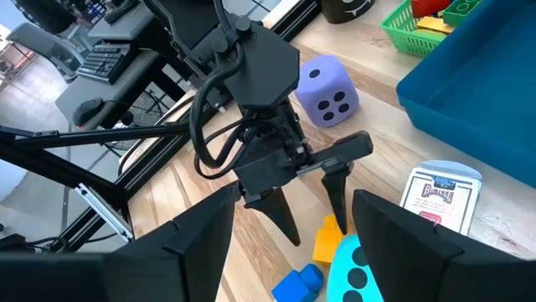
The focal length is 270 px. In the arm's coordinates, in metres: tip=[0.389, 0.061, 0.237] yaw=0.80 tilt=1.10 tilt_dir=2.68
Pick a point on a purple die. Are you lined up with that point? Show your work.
Purple die: at (327, 93)
Going straight down, the gripper lands at: (402, 295)
Gap right in the image ~ -0.018 m
Gap up in the image ~ 0.247 m
Image right, in the arm's axes = (cos(yaw), sin(yaw)) = (cos(0.80), sin(0.80)) = (0.697, 0.717)
Image up, in the arm's axes = (-sin(yaw), cos(yaw)) = (-0.717, 0.697)
Move = gap right * image right + gap up * image up = -0.018 * (0.697, 0.717) + 0.247 * (-0.717, 0.697) = (-0.190, 0.159) m
Goal = tip + move = (0.389, 0.061) + (-0.190, 0.159) = (0.199, 0.220) m
Distance to move = sqrt((-0.190)**2 + 0.159**2) = 0.248 m
Lined up (within 0.02 m)? 0.248 >= 0.02, so no
